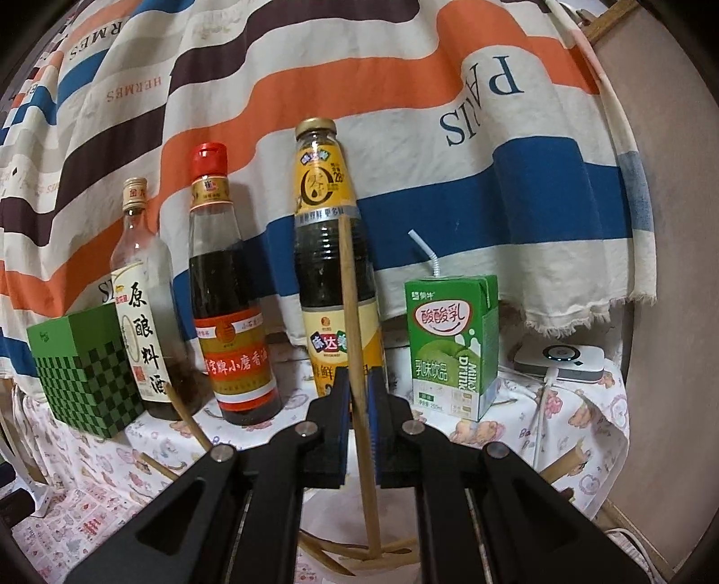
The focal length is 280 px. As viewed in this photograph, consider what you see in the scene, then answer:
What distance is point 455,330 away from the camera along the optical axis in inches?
7.26

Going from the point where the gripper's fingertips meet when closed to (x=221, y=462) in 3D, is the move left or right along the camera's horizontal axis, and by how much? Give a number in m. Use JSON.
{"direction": "left", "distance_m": 0.038}

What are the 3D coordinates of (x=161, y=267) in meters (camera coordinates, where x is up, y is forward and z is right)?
(0.035, 0.217, -0.191)

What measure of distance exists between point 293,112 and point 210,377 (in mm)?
240

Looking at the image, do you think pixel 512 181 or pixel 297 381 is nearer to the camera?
pixel 512 181

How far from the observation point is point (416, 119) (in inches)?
7.93

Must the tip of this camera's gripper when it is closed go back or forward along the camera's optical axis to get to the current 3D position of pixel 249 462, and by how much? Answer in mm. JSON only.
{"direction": "back", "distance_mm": 64}

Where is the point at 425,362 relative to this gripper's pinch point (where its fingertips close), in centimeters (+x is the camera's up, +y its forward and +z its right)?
(-1.0, 7.9, 5.2)

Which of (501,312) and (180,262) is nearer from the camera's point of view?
(180,262)

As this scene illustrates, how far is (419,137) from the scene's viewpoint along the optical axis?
20.5 centimetres

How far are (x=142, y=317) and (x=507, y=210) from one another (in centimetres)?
31.2

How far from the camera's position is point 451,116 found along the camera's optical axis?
197 millimetres

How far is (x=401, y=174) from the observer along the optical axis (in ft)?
0.69

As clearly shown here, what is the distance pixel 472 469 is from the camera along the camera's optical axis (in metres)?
0.06

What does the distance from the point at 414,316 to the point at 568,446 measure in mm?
211

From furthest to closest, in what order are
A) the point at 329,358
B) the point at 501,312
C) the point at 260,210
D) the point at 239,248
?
the point at 501,312 → the point at 260,210 → the point at 239,248 → the point at 329,358

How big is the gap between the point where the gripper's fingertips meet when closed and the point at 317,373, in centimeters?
8.0

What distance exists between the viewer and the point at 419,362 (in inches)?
8.34

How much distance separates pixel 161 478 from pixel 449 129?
0.46 metres

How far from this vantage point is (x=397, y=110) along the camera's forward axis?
19.8 cm

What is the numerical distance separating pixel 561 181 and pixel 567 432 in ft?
0.70

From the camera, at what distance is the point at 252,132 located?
20.4cm

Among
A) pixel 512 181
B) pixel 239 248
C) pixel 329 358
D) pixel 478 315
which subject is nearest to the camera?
pixel 512 181

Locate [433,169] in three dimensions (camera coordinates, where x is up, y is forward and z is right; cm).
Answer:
(11.6, 21.2, 6.6)

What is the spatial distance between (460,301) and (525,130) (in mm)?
121

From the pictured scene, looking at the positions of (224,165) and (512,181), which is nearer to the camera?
(512,181)

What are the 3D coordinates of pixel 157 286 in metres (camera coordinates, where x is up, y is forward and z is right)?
(0.016, 0.211, -0.190)
